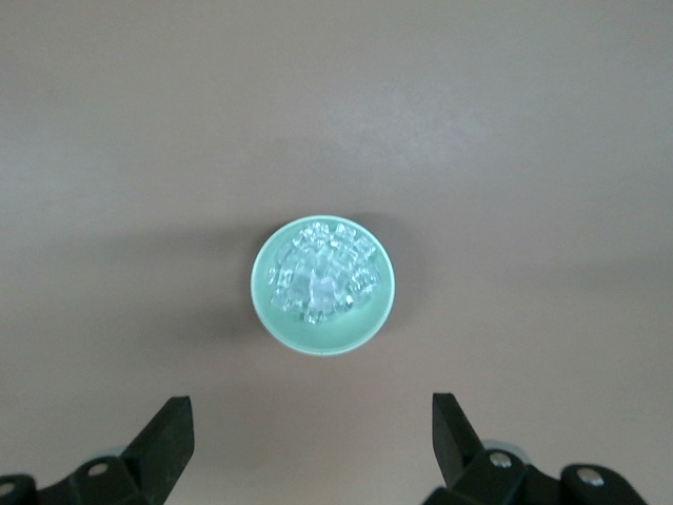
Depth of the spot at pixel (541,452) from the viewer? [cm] 47.0
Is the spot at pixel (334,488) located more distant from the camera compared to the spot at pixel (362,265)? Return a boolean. True
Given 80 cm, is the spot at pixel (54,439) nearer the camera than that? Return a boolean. True
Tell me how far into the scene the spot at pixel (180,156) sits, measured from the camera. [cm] 41.1
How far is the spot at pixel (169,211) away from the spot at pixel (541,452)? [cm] 50.0
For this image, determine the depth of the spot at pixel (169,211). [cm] 42.1
